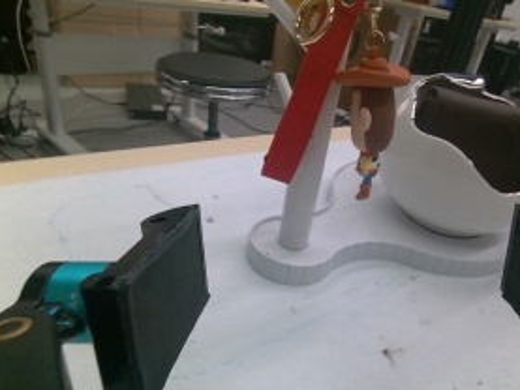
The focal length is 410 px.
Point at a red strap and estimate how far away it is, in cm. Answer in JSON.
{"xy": [323, 59], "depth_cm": 19.2}
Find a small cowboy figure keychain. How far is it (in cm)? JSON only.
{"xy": [372, 79], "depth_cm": 18.7}
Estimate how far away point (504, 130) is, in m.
0.30
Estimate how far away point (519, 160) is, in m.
0.30
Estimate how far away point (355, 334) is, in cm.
23.0
